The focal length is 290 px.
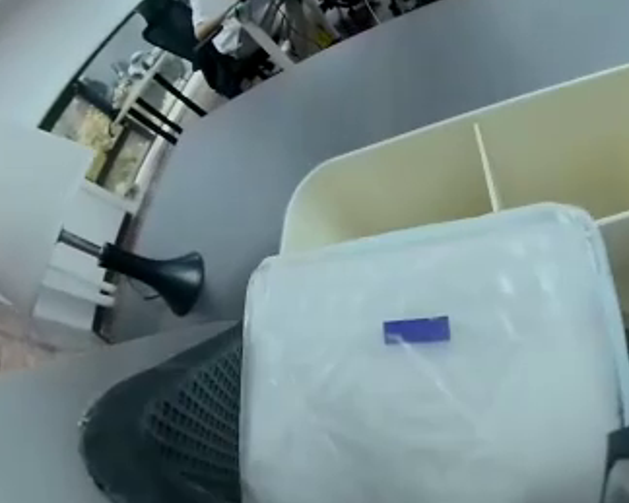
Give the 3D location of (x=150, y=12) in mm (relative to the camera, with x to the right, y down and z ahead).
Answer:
(-1507, -1782, 1873)

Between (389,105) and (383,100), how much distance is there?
0.021 m

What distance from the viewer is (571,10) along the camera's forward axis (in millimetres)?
208

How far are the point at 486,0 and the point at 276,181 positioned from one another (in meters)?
0.483

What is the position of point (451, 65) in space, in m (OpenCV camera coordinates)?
(0.187, -0.263, 0.326)

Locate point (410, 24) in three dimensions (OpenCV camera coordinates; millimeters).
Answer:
(159, -418, 413)

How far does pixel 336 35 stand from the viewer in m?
1.780

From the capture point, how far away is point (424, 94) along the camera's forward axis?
1.128 feet

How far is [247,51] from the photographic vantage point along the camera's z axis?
191.9cm

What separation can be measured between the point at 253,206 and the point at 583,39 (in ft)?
1.813

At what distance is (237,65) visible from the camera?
2054 millimetres

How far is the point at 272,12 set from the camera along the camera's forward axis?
154.2 cm

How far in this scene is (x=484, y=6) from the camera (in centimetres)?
31.2

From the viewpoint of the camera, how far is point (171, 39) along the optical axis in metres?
1.982

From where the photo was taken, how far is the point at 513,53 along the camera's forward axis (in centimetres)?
26.3
